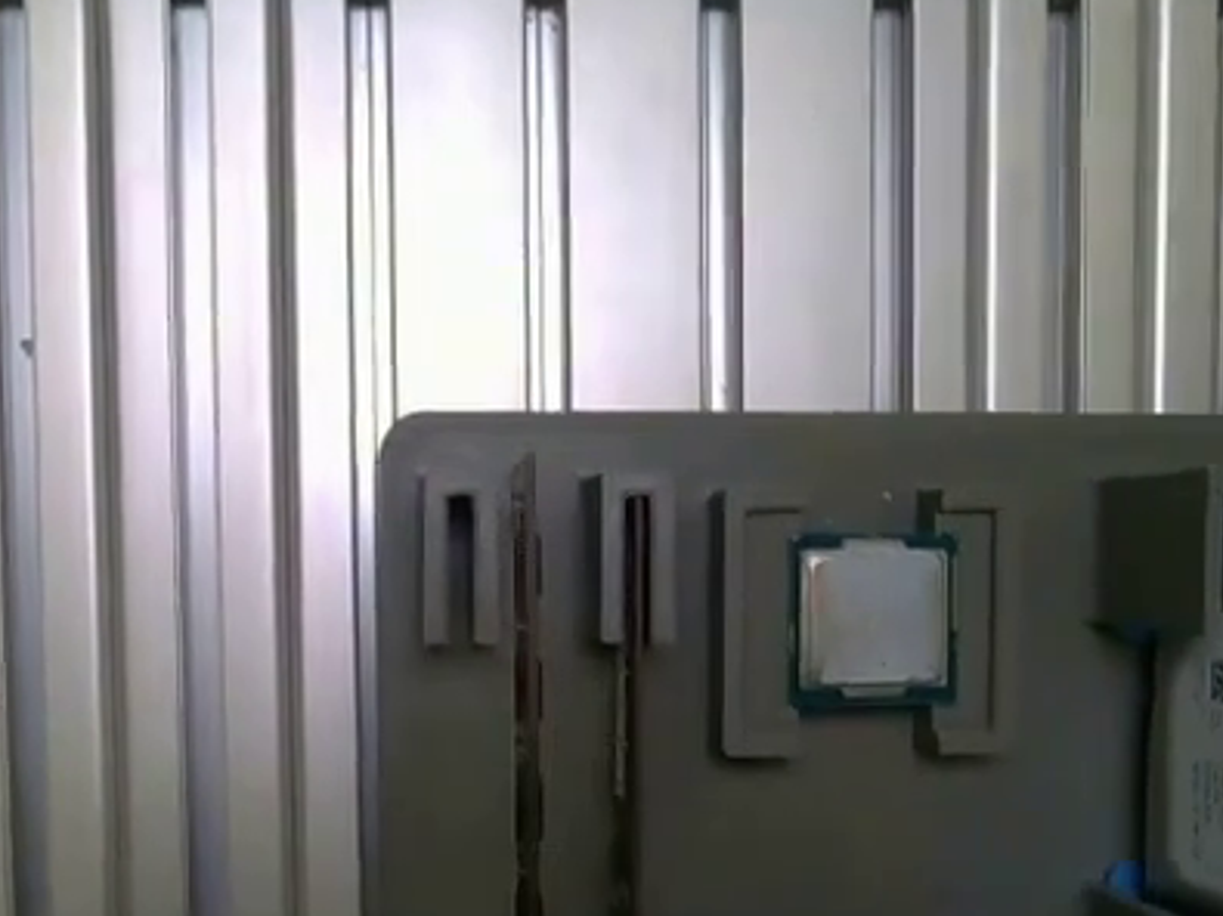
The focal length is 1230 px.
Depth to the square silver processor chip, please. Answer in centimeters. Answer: 26 centimetres.
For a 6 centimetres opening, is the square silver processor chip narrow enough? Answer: Yep.
